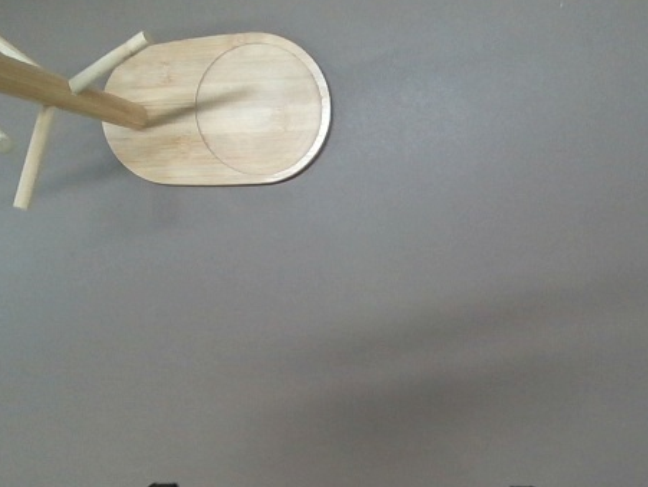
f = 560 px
**depth from camera for the surface at [69, 226]
(in m) Answer in a sentence.**
It's about 0.585 m away.

**Let me know the depth of the surface at [160, 122]. (in m) Tell me briefly.**
Maybe 0.554 m.

**Find the depth of the surface at [198, 168]. (in m) Tell me briefly.**
0.553 m from the camera.

**Give me the depth of the surface at [427, 12]. (in m) Tell me briefly.**
Roughly 0.514 m from the viewpoint.

**the depth at the surface at [165, 269] (m)? Answer in a sentence.**
I'd estimate 0.572 m.

